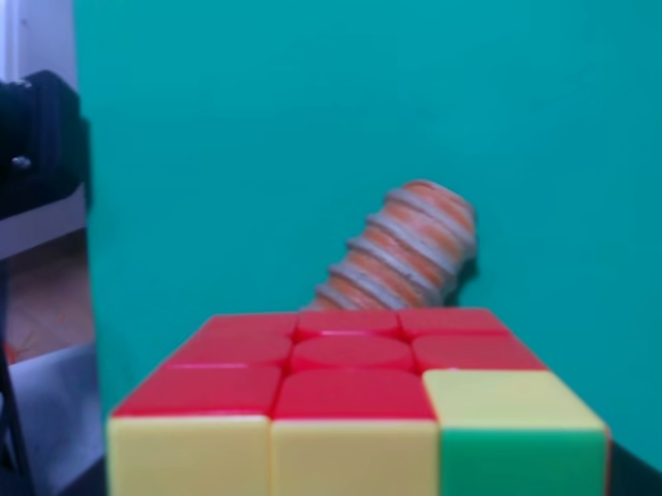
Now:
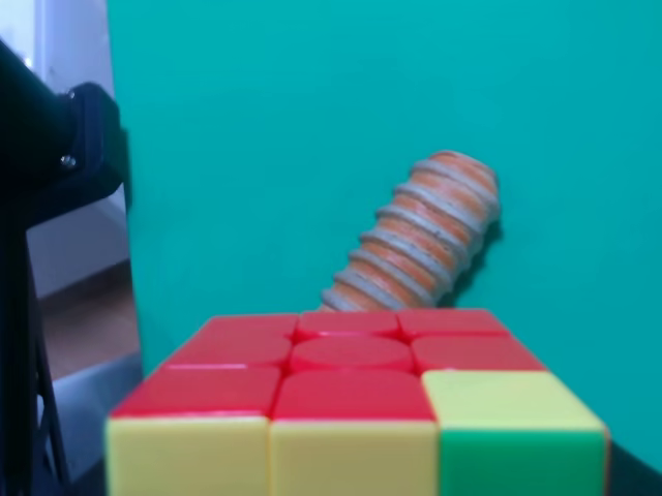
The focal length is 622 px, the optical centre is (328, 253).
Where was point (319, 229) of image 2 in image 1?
[287, 251]
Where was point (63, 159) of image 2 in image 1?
[16, 160]
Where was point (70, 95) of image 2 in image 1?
[26, 85]
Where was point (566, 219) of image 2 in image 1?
[544, 262]
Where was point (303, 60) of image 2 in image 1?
[279, 60]
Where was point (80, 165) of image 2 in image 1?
[34, 166]
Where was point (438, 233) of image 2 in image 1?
[410, 272]
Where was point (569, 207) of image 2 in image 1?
[548, 249]
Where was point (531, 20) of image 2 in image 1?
[522, 36]
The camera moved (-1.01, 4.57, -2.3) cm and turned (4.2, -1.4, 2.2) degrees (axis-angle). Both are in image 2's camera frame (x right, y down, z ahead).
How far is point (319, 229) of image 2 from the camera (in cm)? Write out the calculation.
In image 1: (287, 251)
Lens distortion: small
Corrected for the turn = (287, 251) rotated by (-4.2, 1.4, -2.2) degrees = (303, 298)
Disparity in y = 298 - 229 = 69 px
Pixels from centre = 298 - 253 = 45 px
Depth = (focal length * move down - pixels from centre * move ahead) / disparity = (622 * 4.57 - 45 * (-2.3)) / 69 = (2842.54 - (-103.5)) / 69 = 2946.04 / 69 = 42.7 cm
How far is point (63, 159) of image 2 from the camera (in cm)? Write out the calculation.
In image 1: (16, 160)
Lens distortion: small
Corrected for the turn = (16, 160) rotated by (-4.2, 1.4, -2.2) degrees = (35, 218)
Disparity in y = 218 - 159 = 59 px
Pixels from centre = 218 - 253 = -35 px
Depth = (focal length * move down - pixels from centre * move ahead) / disparity = (622 * 4.57 - (-35) * (-2.3)) / 59 = (2842.54 - 80.5) / 59 = 2762.04 / 59 = 46.8 cm
